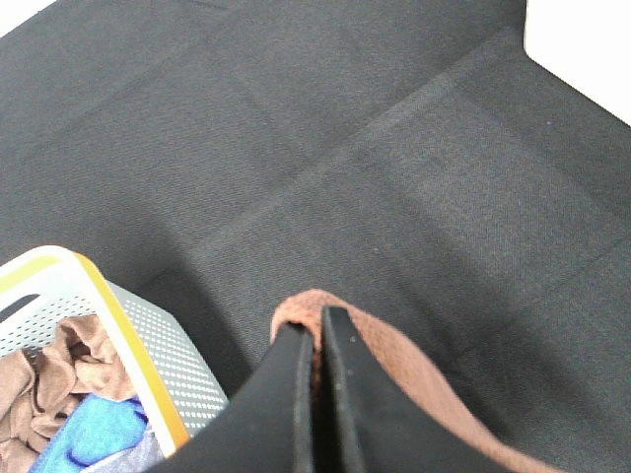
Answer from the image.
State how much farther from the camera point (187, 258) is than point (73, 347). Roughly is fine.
~9cm
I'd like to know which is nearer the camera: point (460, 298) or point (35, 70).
point (460, 298)
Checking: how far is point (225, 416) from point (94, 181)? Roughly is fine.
~72cm
